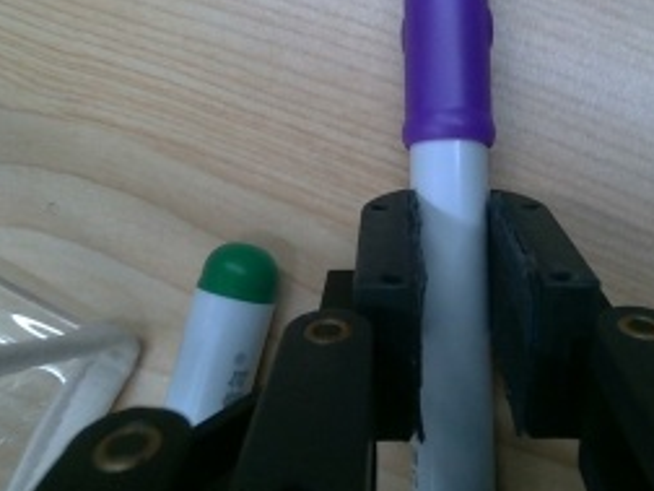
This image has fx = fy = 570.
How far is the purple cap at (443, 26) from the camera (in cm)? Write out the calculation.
Actual size ≈ 1.4 cm
Edges: (403, 27), (491, 25)
Size in the image = √((491 - 403)² + (27 - 25)²) = 88 px
Depth = focal length · actual size / size in the image = 570 · 1.4 / 88 = 9.1 cm
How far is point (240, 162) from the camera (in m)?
0.121
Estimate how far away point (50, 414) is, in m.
0.114
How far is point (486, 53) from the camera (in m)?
0.089
